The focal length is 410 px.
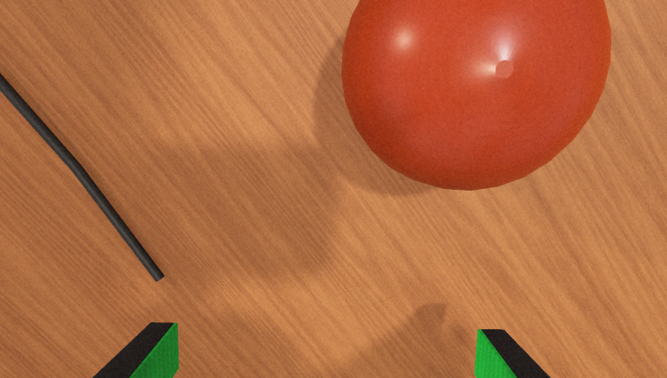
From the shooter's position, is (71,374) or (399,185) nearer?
(399,185)

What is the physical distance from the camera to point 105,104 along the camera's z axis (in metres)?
0.132

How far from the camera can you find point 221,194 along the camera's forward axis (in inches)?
5.44

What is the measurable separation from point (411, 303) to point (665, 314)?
8.6cm

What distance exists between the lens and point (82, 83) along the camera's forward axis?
13.0 centimetres

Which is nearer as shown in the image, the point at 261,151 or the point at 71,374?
the point at 261,151

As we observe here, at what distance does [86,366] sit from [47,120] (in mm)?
99

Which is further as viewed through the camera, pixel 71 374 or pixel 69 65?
pixel 71 374

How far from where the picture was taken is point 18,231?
148 mm

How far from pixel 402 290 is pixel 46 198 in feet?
0.426

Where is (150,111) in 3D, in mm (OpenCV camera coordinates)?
(-59, -25, 131)

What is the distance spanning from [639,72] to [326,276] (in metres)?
0.116

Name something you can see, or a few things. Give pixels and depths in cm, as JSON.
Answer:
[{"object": "ball", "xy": [473, 83], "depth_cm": 6.9}]

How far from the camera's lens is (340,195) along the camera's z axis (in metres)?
0.135

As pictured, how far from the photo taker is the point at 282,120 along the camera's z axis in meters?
0.129

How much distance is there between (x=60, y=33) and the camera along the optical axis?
126 mm

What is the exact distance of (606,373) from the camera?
0.487 feet

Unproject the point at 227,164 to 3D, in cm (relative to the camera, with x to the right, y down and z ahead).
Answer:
(-3.5, -0.8, 13.5)
